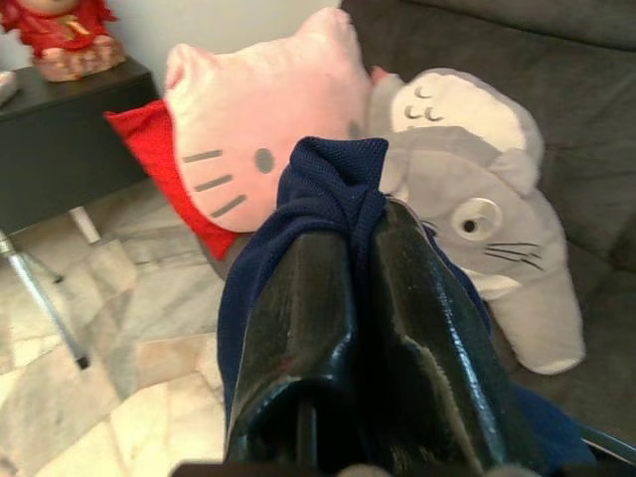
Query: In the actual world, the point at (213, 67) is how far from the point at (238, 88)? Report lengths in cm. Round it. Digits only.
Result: 5
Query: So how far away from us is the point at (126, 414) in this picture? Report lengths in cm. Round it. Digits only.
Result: 99
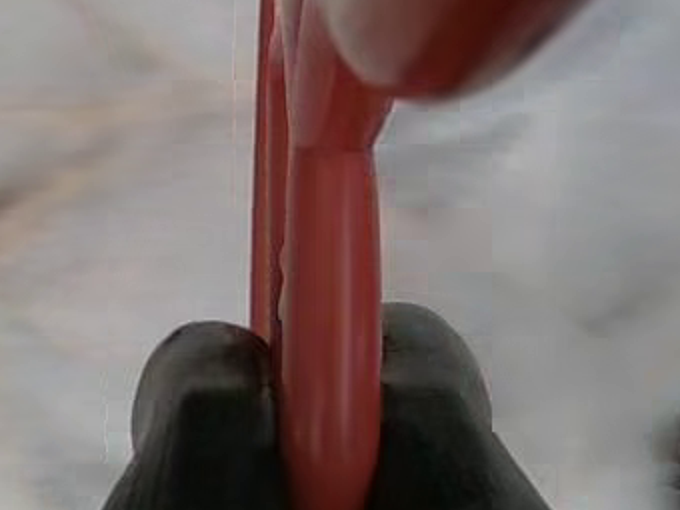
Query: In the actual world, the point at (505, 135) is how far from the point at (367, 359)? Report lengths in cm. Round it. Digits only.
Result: 61
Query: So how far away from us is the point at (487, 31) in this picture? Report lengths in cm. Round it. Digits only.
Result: 8
